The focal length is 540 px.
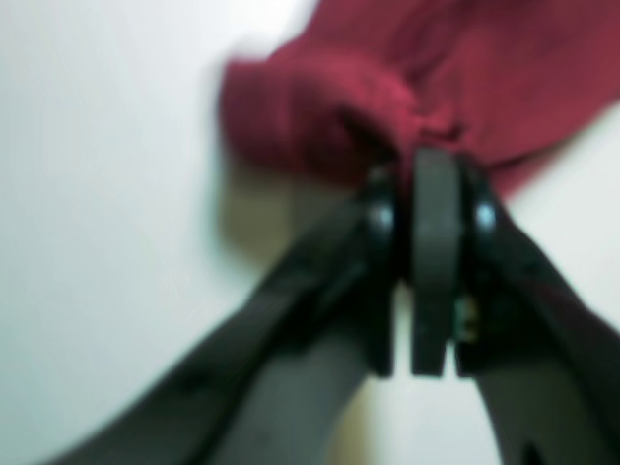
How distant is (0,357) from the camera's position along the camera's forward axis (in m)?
0.18

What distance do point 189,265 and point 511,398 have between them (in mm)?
128

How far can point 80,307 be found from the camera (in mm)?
187

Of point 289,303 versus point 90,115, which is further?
point 90,115

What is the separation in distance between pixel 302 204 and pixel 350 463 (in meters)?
0.09

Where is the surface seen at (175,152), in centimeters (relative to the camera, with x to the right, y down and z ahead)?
(-4.4, -2.7, 19.3)

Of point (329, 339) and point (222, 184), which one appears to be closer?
point (329, 339)

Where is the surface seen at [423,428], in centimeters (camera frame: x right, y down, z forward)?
(3.9, 6.8, 18.3)

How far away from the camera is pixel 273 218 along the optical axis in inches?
7.52

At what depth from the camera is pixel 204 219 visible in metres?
0.19

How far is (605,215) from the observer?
0.19 meters

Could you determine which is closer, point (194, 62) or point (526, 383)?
point (526, 383)

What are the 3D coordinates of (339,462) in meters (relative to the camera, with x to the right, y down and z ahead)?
(0.011, 0.077, 0.183)

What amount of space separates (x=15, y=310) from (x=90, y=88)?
75mm

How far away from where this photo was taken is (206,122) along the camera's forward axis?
0.19 m

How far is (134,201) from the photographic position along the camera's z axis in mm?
191

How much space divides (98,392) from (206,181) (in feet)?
0.24

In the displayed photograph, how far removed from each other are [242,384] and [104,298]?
0.442 ft

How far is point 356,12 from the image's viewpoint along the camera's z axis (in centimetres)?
18.7

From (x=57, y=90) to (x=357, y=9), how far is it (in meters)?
0.10

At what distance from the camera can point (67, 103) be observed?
0.638ft
